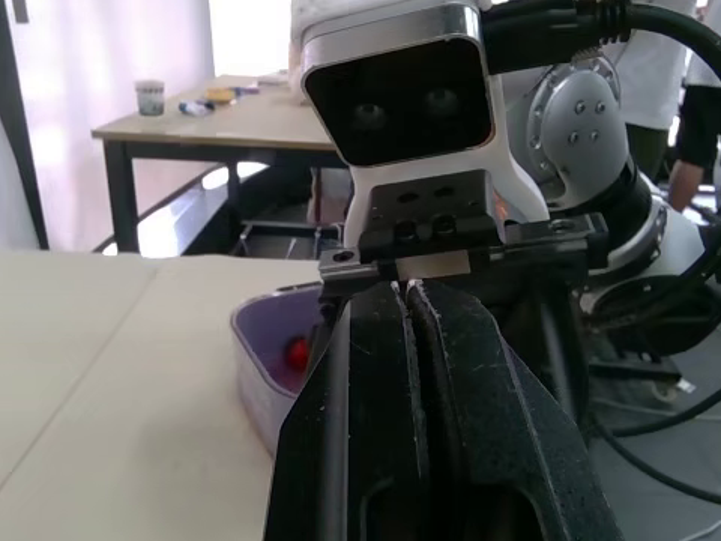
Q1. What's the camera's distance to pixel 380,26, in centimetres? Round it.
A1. 12 centimetres

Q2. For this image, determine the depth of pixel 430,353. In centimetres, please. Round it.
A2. 7 centimetres

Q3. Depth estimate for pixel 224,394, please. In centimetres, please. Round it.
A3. 46 centimetres

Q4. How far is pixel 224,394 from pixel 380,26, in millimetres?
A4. 387 millimetres

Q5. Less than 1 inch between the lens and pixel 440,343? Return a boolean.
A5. False

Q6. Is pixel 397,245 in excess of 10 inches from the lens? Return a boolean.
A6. False

